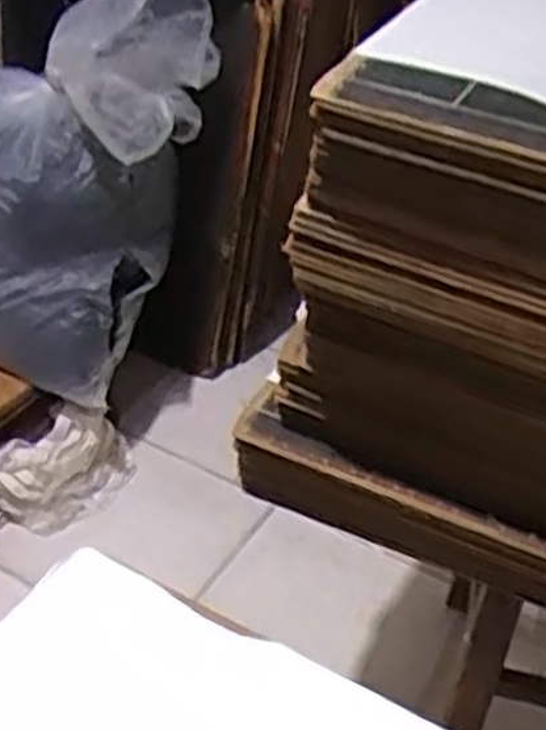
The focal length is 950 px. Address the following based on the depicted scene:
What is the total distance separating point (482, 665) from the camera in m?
1.293

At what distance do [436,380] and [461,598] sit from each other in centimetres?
88.2

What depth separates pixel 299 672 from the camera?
0.640 meters

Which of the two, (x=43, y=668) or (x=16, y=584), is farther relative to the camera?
(x=16, y=584)

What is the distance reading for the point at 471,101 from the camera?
2.612 ft

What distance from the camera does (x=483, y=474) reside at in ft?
2.884

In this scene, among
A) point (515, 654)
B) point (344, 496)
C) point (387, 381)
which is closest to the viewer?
point (387, 381)

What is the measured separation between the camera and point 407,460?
3.060ft

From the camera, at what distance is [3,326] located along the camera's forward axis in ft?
5.577

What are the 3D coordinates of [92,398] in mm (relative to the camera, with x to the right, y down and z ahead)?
(-325, 61, 1706)

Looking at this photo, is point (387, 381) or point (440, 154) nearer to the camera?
point (440, 154)

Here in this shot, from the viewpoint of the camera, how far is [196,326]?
2059 millimetres

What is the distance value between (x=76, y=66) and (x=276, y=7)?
384 mm

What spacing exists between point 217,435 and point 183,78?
0.705 m

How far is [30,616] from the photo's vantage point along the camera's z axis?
27.29 inches

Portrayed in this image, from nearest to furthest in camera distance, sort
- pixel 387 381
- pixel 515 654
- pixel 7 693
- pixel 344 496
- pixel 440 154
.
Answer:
pixel 7 693 → pixel 440 154 → pixel 387 381 → pixel 344 496 → pixel 515 654

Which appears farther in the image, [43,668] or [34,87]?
[34,87]

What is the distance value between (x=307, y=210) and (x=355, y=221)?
2.00 inches

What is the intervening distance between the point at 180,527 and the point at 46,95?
0.830 metres

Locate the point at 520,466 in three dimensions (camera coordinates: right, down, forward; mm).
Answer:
(217, 90, 840)

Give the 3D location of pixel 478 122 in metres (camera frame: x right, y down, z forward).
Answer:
(0.160, -0.188, 0.759)

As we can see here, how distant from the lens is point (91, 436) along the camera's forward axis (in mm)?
1785

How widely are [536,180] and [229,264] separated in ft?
4.338
